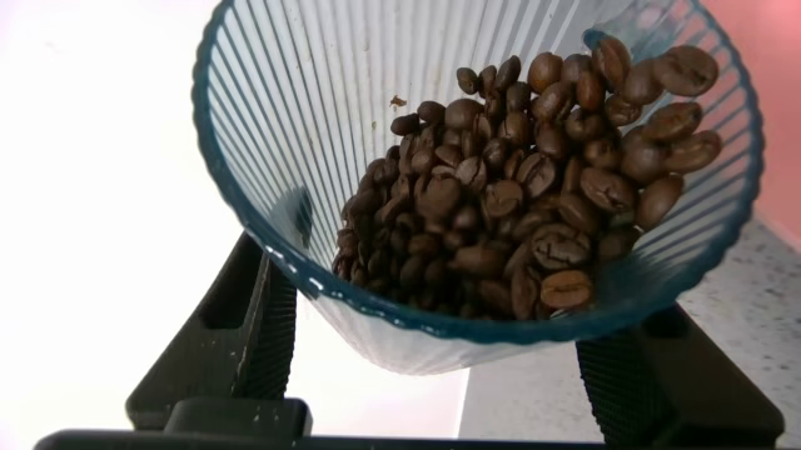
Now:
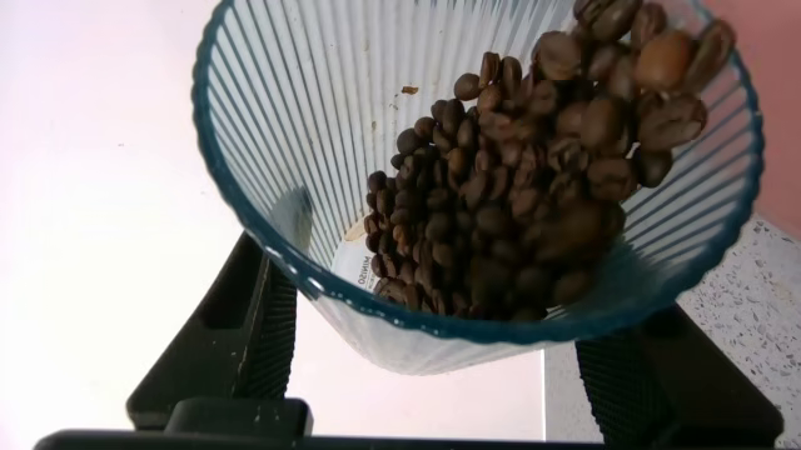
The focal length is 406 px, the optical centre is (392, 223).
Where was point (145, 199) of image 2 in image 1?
[70, 114]
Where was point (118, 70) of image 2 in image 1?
out of view
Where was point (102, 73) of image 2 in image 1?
out of view
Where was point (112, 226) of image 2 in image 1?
[21, 138]
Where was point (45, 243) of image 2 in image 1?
out of view
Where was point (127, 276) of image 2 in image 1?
[34, 199]
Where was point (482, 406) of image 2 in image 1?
[404, 387]
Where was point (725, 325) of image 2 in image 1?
hidden
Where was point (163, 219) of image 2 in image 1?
[89, 141]
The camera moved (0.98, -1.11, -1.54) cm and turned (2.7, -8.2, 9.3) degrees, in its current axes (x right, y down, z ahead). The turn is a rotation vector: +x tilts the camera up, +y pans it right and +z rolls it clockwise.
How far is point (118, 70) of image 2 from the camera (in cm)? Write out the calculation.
Match in image 1: out of view, so can't triangulate
Depth ≈ 37.5 cm
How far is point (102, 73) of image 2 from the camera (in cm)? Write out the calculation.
Match in image 1: out of view, so can't triangulate
Depth ≈ 37.4 cm
